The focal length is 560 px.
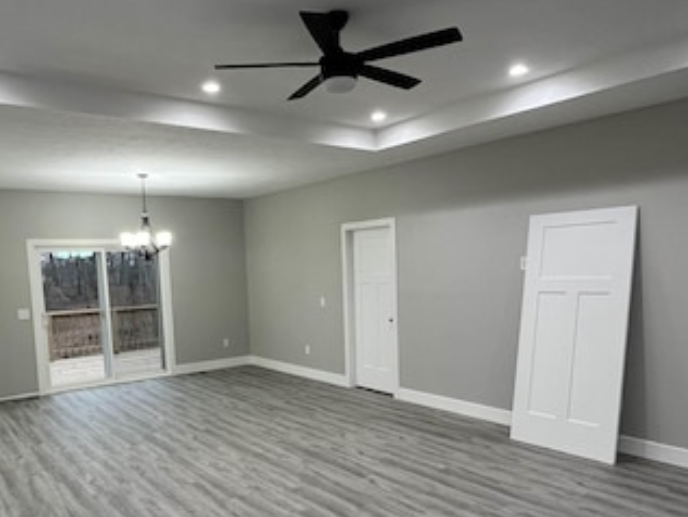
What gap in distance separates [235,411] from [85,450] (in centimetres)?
171

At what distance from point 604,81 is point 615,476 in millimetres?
2755

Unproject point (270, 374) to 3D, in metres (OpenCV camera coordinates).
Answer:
(-1.13, 1.78, 8.18)

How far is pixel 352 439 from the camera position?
4.98m

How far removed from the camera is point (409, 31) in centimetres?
349

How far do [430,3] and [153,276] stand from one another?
656 cm

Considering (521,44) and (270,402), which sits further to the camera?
(270,402)

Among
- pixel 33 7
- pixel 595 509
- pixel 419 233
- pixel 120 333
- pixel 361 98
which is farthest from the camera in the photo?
pixel 120 333

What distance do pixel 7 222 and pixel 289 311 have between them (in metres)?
3.87

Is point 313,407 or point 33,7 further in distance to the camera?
point 313,407

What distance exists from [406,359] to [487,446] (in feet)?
5.75

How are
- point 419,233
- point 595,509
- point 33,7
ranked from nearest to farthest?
point 33,7
point 595,509
point 419,233

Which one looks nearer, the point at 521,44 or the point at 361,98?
the point at 521,44

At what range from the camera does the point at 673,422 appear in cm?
424

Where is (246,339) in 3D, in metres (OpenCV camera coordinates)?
(-1.65, 1.39, 9.11)

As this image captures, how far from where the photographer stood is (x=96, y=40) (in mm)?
3288

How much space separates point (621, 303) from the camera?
14.6 feet

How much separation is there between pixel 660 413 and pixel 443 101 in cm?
301

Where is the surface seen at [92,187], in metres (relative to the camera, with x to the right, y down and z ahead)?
(-3.30, -0.87, 7.25)

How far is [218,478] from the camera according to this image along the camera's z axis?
4056 mm

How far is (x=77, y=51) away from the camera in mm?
3420

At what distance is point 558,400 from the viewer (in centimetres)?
468

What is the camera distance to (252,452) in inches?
183
